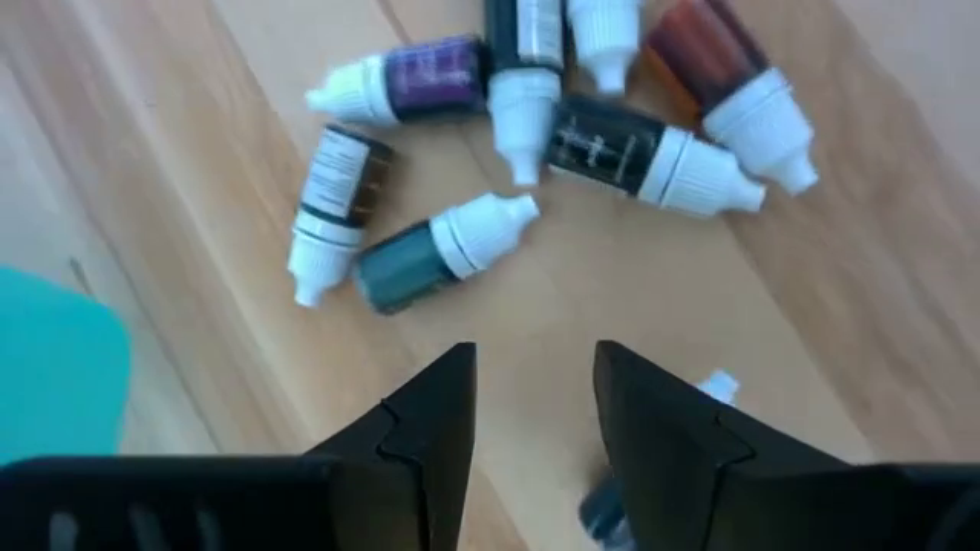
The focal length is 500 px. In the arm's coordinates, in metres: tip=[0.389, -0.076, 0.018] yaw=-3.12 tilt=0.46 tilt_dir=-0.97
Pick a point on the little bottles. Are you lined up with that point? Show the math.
Little bottles: pixel (535, 106)
Going straight down, the gripper lands at: (553, 355)
Offset right in the picture ≈ -0.001 m
Offset up in the picture ≈ 0.059 m
Picture right, in the arm's axes = (cos(yaw), sin(yaw)) = (cos(-3.12), sin(-3.12)) = (-1.000, -0.022)
Picture up, in the arm's axes = (-sin(yaw), cos(yaw)) = (0.022, -1.000)
Move = offset right × picture right + offset up × picture up = -0.001 × (-1.000, -0.022) + 0.059 × (0.022, -1.000) = (0.002, -0.059) m
New position = tip + move = (0.389, -0.076) + (0.002, -0.059) = (0.391, -0.135) m
Length of the move = √(0.002² + (-0.059)²) = 0.059 m
Lined up (within 0.02 m)? 0.059 ≥ 0.02, so no
